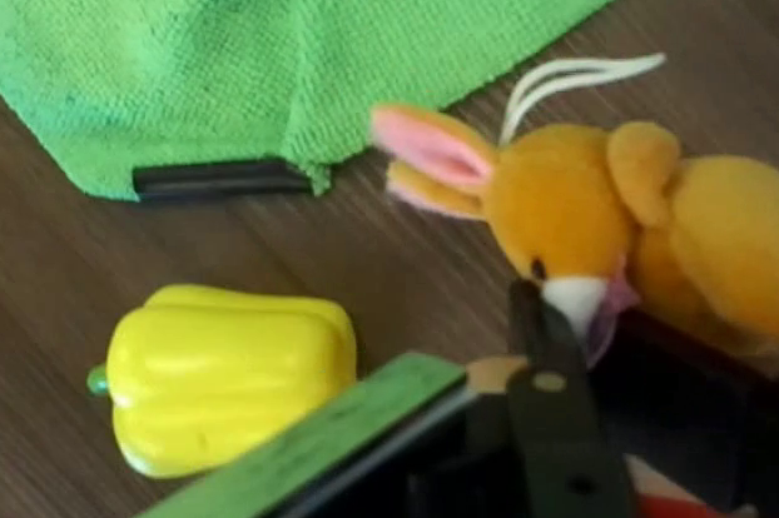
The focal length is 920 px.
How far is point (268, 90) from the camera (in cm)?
24.4
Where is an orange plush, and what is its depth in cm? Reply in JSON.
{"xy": [645, 228], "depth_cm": 15.3}
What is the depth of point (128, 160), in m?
0.257
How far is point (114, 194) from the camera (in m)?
0.258
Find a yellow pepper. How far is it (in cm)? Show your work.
Pixel: (228, 359)
Edge pixels: (113, 421), (325, 300)
Apparent size = √((325 - 113)² + (421 - 300)²) = 244 px
Physical size ≈ 5.8 cm
Distance = focal length · physical size / apparent size = 920 · 5.8 / 244 = 21.9 cm
